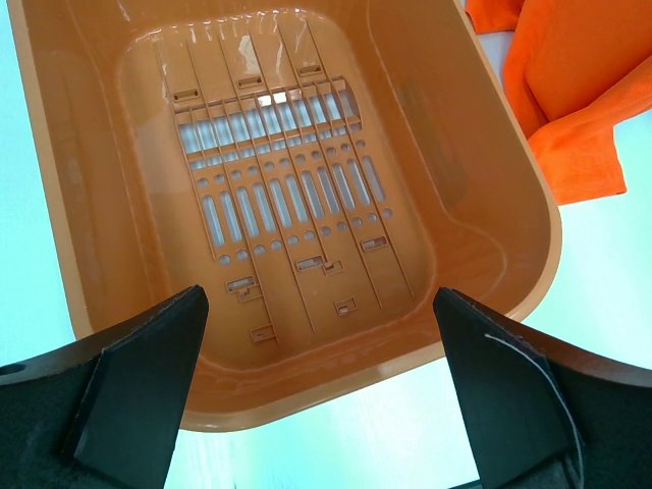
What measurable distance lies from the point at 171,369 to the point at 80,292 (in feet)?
0.339

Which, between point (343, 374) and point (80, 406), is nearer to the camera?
point (80, 406)

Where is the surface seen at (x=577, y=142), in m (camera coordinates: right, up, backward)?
(0.277, 0.118, -0.436)

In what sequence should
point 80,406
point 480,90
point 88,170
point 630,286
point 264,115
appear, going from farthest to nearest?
1. point 630,286
2. point 264,115
3. point 480,90
4. point 88,170
5. point 80,406

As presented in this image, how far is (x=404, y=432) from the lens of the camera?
35.4cm

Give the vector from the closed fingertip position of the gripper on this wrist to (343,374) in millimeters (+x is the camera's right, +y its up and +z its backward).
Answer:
(10, -45, -54)

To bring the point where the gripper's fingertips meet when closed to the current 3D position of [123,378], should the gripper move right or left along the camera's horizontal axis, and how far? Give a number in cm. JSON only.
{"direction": "left", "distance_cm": 4.5}

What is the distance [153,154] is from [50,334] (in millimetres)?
178

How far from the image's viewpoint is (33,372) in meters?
0.072

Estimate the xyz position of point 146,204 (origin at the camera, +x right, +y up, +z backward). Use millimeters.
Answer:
(-160, 39, -348)

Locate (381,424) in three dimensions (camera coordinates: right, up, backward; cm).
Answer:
(4.8, -15.7, -35.2)

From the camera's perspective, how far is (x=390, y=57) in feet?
1.206

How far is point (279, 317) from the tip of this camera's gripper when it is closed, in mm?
203

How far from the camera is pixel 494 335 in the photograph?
0.332ft

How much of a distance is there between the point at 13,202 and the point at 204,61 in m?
0.220

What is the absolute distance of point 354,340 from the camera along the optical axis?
343 millimetres

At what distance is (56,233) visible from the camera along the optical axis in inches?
7.68

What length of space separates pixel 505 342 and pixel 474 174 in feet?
0.746

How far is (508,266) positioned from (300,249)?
178 mm

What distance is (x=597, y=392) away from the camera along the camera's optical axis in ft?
0.209

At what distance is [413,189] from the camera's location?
1.263 ft

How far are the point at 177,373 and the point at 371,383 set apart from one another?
0.351 feet

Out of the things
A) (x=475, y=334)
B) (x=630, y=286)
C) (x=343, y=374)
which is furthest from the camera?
(x=630, y=286)

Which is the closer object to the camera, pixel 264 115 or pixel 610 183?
pixel 264 115

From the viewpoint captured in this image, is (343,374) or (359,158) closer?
(343,374)

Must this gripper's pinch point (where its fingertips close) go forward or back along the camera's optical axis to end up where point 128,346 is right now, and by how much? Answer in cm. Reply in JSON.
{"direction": "back", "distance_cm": 5.7}

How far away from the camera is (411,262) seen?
37.5 cm
